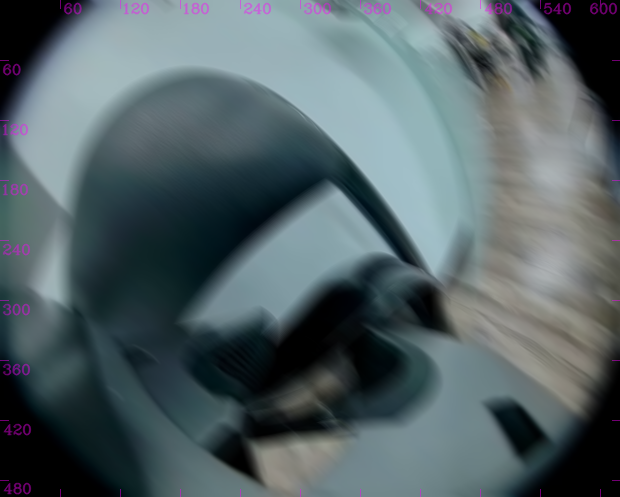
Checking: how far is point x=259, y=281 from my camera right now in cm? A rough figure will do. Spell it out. twenty-four centimetres
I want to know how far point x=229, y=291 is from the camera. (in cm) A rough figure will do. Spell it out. twenty-two centimetres
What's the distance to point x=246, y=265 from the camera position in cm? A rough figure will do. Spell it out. twenty-two centimetres
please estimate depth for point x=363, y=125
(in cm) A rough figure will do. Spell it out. twenty-three centimetres
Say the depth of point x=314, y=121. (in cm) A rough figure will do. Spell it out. twenty centimetres
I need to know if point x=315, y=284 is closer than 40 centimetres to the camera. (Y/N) Y
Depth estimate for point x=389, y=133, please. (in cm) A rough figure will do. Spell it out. twenty-five centimetres
